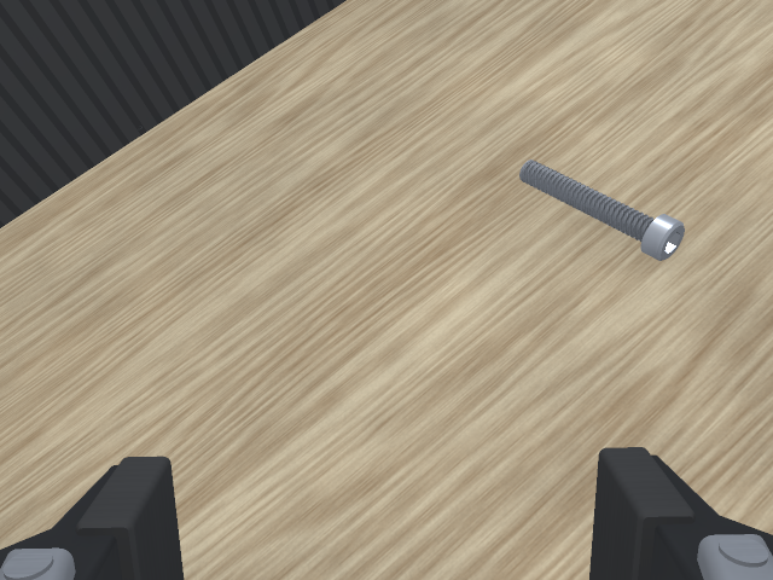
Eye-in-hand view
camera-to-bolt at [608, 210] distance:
20.7 cm.
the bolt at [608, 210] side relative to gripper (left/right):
Right.
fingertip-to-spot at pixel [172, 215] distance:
20.8 cm.
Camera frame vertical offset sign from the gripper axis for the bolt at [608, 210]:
Up.
